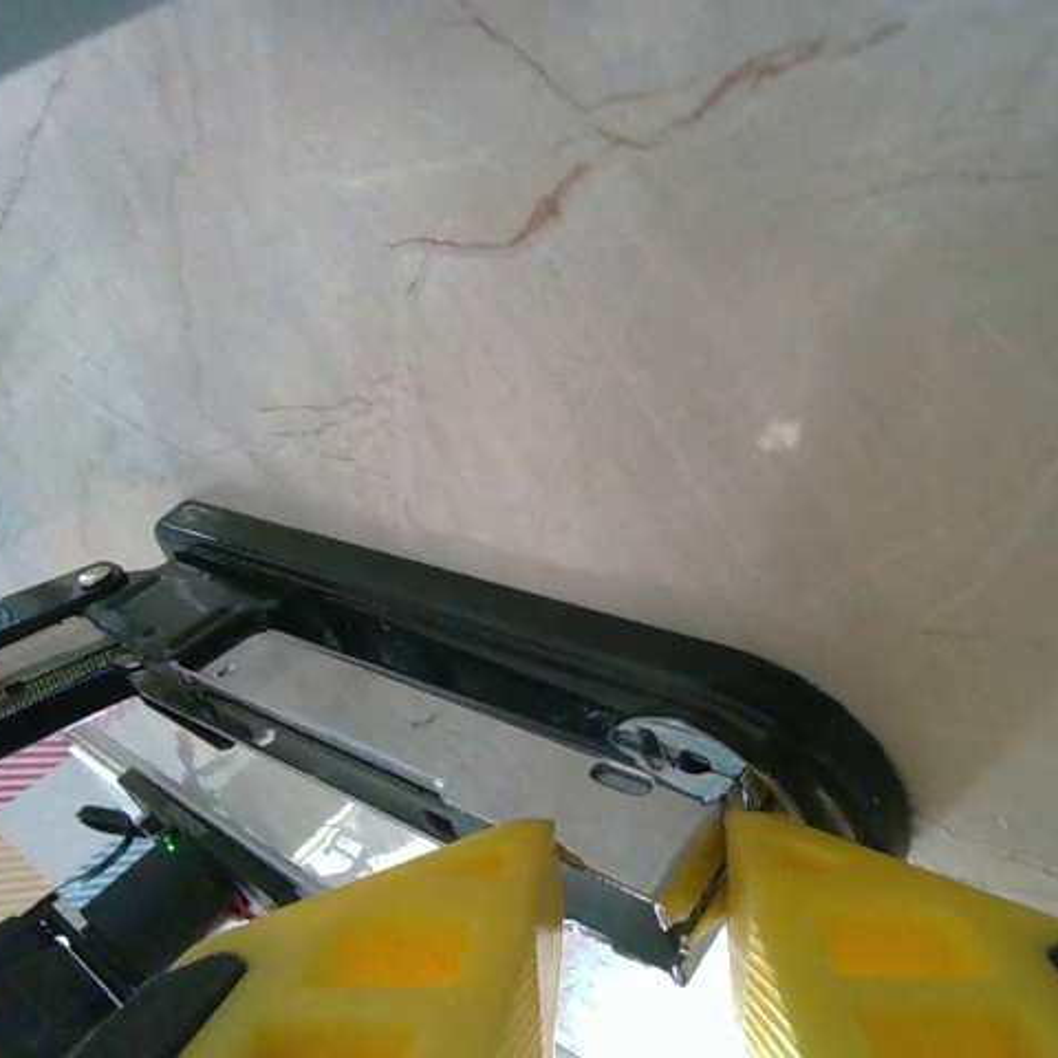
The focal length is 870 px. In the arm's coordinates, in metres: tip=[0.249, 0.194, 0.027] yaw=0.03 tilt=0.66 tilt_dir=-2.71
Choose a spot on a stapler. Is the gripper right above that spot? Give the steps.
Stapler: pixel (441, 752)
Going straight down, the gripper lands at: (640, 858)
Gap right in the image: about -0.032 m
Gap up in the image: about -0.008 m, after correcting for the viewing angle (in raw pixels, the point is above the landing spot)
Image right, in the arm's axes = (cos(yaw), sin(yaw)) = (cos(0.03), sin(0.03)) = (1.000, 0.030)
Image up, in the arm's axes = (-sin(yaw), cos(yaw)) = (-0.030, 1.000)
Move = gap right * image right + gap up * image up = -0.032 * (1.000, 0.030) + (-0.008) * (-0.030, 1.000) = (-0.032, -0.009) m
Goal = tip + move = (0.249, 0.194) + (-0.032, -0.009) = (0.217, 0.185) m
Length of the move = sqrt((-0.032)^2 + (-0.009)^2) = 0.033 m
Lined up (within 0.02 m)? 0.033 >= 0.02, so no
